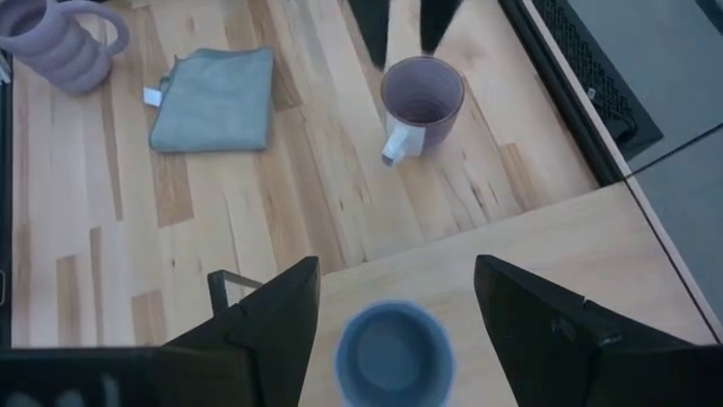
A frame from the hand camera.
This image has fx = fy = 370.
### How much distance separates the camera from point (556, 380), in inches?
Roughly 2.7 in

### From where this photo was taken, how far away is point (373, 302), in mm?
Roughly 371 mm

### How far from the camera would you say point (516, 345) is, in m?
Roughly 0.083 m

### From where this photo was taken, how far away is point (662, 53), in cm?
Roughly 151.4 cm

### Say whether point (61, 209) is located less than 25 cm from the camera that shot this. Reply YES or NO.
NO

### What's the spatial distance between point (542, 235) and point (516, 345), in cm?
Roughly 33.9 cm

